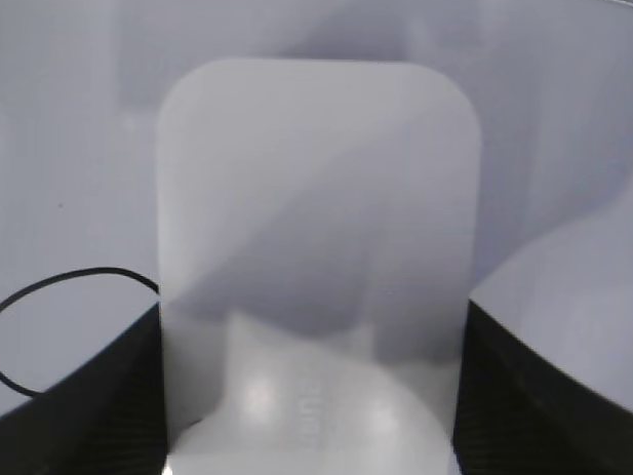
- 3D distance between the eraser located at (318, 259) and point (578, 192) (centimetres): 8.1
- farther from viewpoint point (91, 141) vs point (379, 77): point (91, 141)
- the eraser located at (318, 259) camera distance (centimetres): 10.2
- lens-to-point (240, 195) distance (centimetres): 9.9
- farther from viewpoint point (291, 278) vs point (578, 192): point (578, 192)
